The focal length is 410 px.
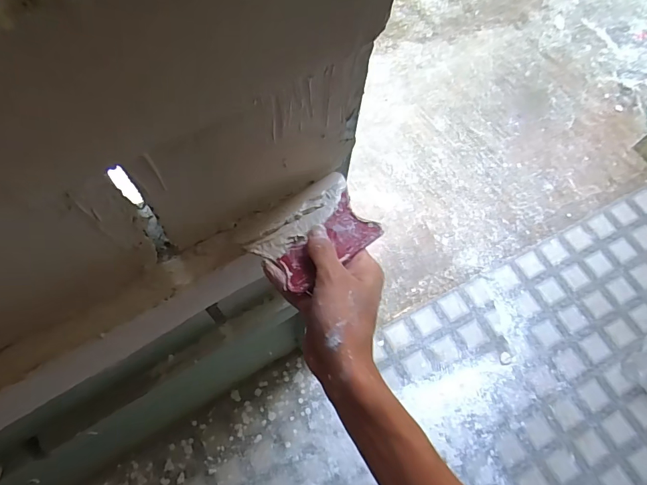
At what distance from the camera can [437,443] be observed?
114.1 cm

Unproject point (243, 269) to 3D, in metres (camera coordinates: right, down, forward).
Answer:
(-0.094, 0.032, 0.471)

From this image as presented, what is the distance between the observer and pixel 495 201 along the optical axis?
4.757 feet

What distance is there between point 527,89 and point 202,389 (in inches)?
61.42

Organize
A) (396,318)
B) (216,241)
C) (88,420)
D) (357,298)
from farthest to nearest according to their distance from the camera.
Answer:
1. (396,318)
2. (88,420)
3. (216,241)
4. (357,298)

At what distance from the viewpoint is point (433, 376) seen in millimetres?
1202

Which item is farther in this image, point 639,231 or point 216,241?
point 639,231

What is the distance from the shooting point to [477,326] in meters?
1.272

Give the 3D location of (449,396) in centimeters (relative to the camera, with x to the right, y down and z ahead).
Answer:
(35.7, 44.3, 118.3)

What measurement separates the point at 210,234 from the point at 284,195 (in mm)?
88

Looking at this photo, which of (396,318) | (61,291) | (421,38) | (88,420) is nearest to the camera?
(61,291)

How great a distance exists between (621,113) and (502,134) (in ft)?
1.524

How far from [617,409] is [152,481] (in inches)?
52.13

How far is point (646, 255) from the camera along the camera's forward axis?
1398mm

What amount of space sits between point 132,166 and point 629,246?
1587 mm

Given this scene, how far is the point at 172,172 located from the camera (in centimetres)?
31.1

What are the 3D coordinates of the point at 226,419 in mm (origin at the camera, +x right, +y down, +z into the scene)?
(-273, 498, 1114)

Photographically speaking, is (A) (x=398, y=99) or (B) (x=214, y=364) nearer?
(B) (x=214, y=364)

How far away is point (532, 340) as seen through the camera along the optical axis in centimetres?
127.0

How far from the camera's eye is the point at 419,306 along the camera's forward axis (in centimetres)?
128.9

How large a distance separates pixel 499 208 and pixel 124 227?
1344mm

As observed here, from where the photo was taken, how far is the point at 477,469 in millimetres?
1112

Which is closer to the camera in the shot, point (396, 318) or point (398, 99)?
point (396, 318)
